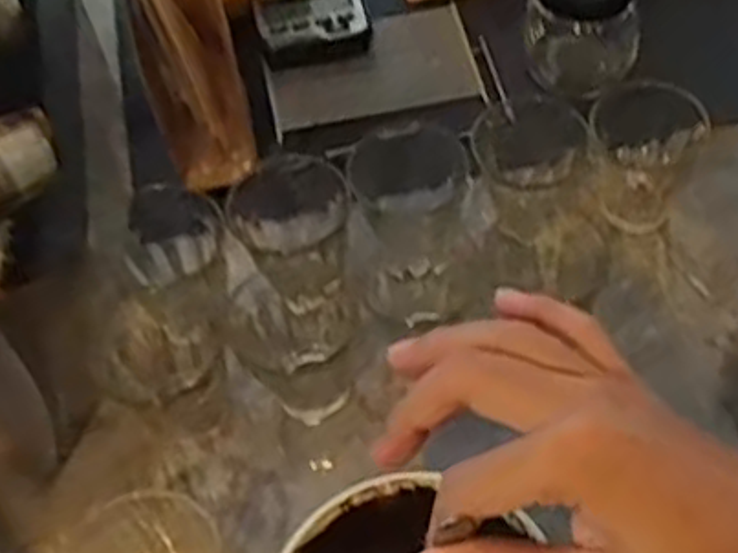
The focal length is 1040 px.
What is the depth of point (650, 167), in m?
0.695
